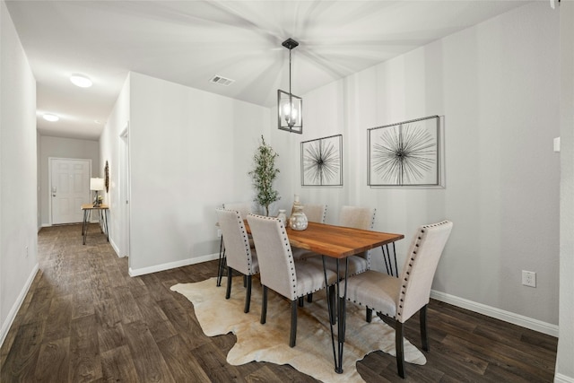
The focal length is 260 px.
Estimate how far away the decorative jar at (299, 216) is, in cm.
244.5
